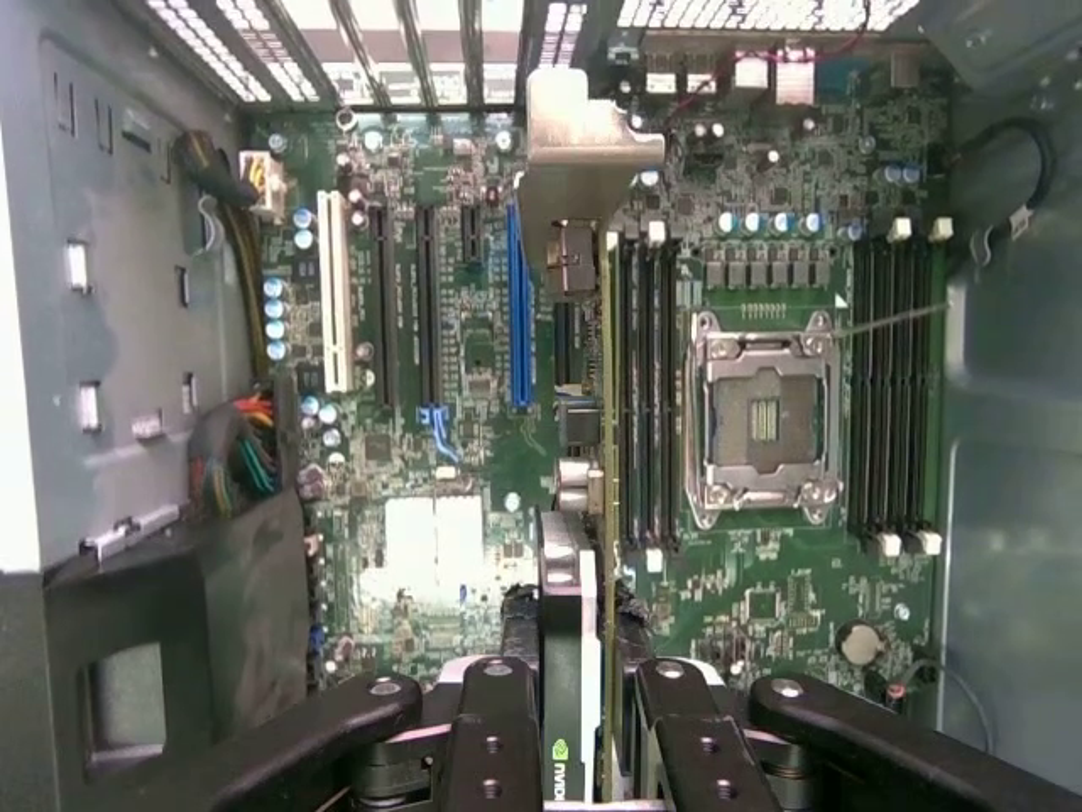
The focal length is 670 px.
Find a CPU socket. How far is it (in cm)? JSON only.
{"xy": [765, 389], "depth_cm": 31.5}
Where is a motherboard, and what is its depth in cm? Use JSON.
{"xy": [780, 235], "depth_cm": 31.1}
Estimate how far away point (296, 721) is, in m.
0.088
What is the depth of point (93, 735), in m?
0.176
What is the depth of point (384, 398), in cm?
29.7
